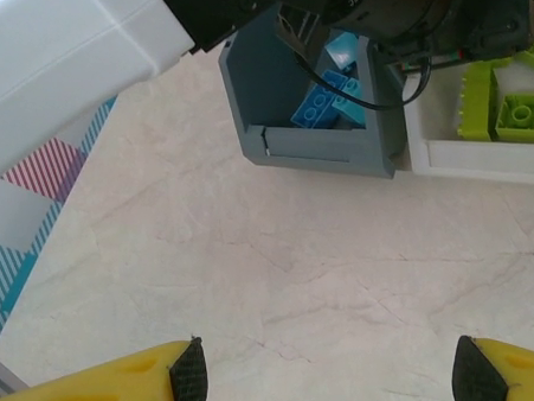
The grey-blue bin at pixel (304, 145), left or right of the fingertips, and how much? In inches, please. Reply in plain English.
Estimate: 0.7 inches left.
How much approach distance remains between the fingertips and the grey-blue bin at pixel (304, 145)? In inches, please. Reply in plain English.
12.2 inches or so.
